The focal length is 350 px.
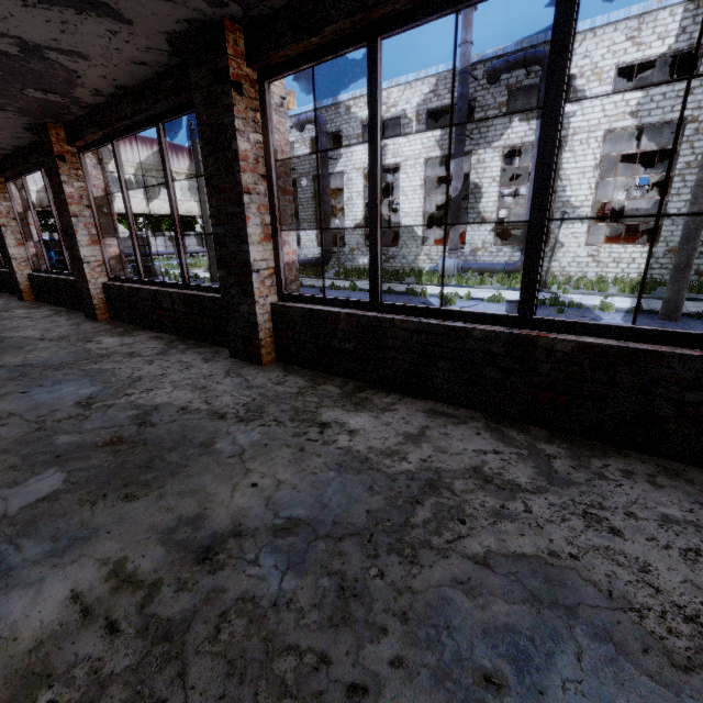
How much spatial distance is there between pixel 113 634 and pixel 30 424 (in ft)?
7.77

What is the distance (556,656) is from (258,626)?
3.49 ft

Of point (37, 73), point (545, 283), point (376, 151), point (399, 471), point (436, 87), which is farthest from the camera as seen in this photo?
point (436, 87)

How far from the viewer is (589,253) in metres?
17.9

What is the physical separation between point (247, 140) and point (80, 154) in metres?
4.43

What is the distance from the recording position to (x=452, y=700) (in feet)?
3.63

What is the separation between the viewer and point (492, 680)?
3.78ft

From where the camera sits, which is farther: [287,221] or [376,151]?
[287,221]

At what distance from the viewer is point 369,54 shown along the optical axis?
271 cm

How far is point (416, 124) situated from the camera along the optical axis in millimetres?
21062

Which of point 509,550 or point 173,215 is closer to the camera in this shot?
point 509,550

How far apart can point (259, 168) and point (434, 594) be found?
3.77m

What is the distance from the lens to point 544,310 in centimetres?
1198

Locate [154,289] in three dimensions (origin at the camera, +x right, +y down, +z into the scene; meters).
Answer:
(-3.02, -0.95, 5.39)

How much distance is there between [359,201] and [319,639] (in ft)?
85.5

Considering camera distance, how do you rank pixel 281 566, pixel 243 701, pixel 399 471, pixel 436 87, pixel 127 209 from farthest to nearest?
pixel 436 87, pixel 127 209, pixel 399 471, pixel 281 566, pixel 243 701

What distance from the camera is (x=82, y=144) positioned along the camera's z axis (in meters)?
5.68

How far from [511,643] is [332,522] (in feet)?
2.89

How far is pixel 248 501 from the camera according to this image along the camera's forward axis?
1965 millimetres

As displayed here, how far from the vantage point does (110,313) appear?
6.59 metres

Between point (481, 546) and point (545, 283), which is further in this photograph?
point (545, 283)

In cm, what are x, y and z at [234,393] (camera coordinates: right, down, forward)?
(-111, 40, 333)

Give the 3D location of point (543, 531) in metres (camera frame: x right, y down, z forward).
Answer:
(0.94, 0.88, 1.72)
